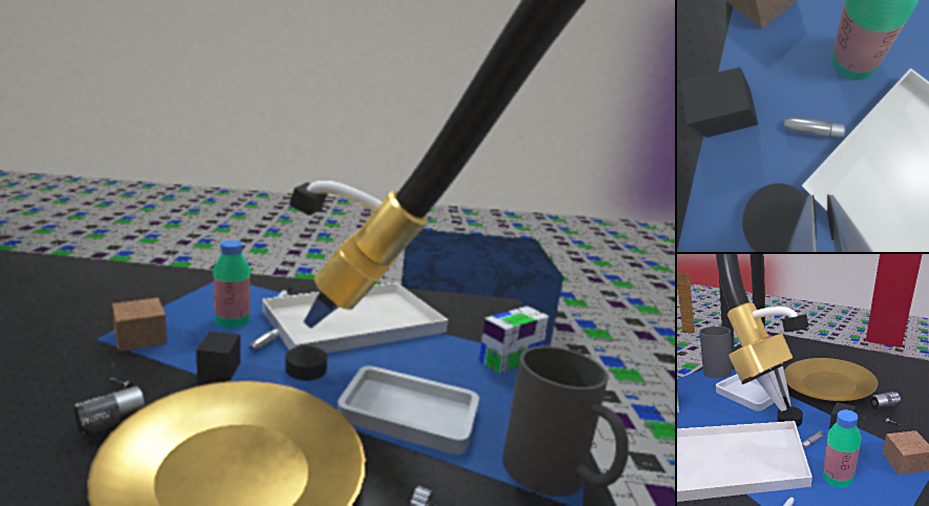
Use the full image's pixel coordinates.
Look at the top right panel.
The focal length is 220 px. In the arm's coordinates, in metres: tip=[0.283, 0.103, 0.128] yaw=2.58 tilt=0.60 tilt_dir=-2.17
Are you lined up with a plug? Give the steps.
Plug: pixel (814, 127)
Going straight down, the gripper lands at: (815, 201)
Gap right in the picture ≈ 0.001 m
Gap up in the picture ≈ 0.063 m
Picture right, in the arm's axes = (cos(yaw), sin(yaw)) = (cos(2.58), sin(2.58)) = (-0.846, 0.533)
Picture up, in the arm's axes = (-sin(yaw), cos(yaw)) = (-0.533, -0.846)
Move = gap right · picture right + gap up · picture up = 0.001 · (-0.846, 0.533) + 0.063 · (-0.533, -0.846) = (-0.034, -0.053) m
Target = tip + move = (0.283, 0.103) + (-0.034, -0.053) = (0.249, 0.050) m
Length of the move = √((-0.034)² + (-0.053)²) = 0.063 m
Lined up (within 0.02 m)? 0.063 ≥ 0.02, so no
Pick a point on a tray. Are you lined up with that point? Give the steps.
Tray: pixel (911, 174)
Going straight down, the gripper lands at: (815, 201)
Gap right in the picture ≈ 0.087 m
Gap up in the picture ≈ 0.021 m
Picture right, in the arm's axes = (cos(yaw), sin(yaw)) = (cos(2.58), sin(2.58)) = (-0.846, 0.533)
Picture up, in the arm's axes = (-sin(yaw), cos(yaw)) = (-0.533, -0.846)
Move = gap right · picture right + gap up · picture up = 0.087 · (-0.846, 0.533) + 0.021 · (-0.533, -0.846) = (-0.085, 0.029) m
Target = tip + move = (0.283, 0.103) + (-0.085, 0.029) = (0.198, 0.132) m
Length of the move = √((-0.085)² + 0.029²) = 0.090 m
Lined up (within 0.02 m)? 0.090 ≥ 0.02, so no
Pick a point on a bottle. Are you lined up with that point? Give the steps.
Bottle: pixel (870, 27)
Going straight down, the gripper lands at: (815, 201)
Gap right in the picture ≈ 0.040 m
Gap up in the picture ≈ 0.120 m
Picture right, in the arm's axes = (cos(yaw), sin(yaw)) = (cos(2.58), sin(2.58)) = (-0.846, 0.533)
Picture up, in the arm's axes = (-sin(yaw), cos(yaw)) = (-0.533, -0.846)
Move = gap right · picture right + gap up · picture up = 0.040 · (-0.846, 0.533) + 0.120 · (-0.533, -0.846) = (-0.098, -0.080) m
Target = tip + move = (0.283, 0.103) + (-0.098, -0.080) = (0.185, 0.023) m
Length of the move = √((-0.098)² + (-0.080)²) = 0.127 m
Lined up (within 0.02 m)? 0.127 ≥ 0.02, so no
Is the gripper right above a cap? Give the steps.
Cap: pixel (772, 218)
Going straight down, the gripper lands at: (815, 201)
Gap right in the picture ≈ -0.034 m
Gap up in the picture ≈ -0.010 m
Picture right, in the arm's axes = (cos(yaw), sin(yaw)) = (cos(2.58), sin(2.58)) = (-0.846, 0.533)
Picture up, in the arm's axes = (-sin(yaw), cos(yaw)) = (-0.533, -0.846)
Move = gap right · picture right + gap up · picture up = -0.034 · (-0.846, 0.533) + (-0.010) · (-0.533, -0.846) = (0.034, -0.010) m
Target = tip + move = (0.283, 0.103) + (0.034, -0.010) = (0.317, 0.093) m
Length of the move = √(0.034² + (-0.010)²) = 0.035 m
Lined up (within 0.02 m)? 0.035 ≥ 0.02, so no
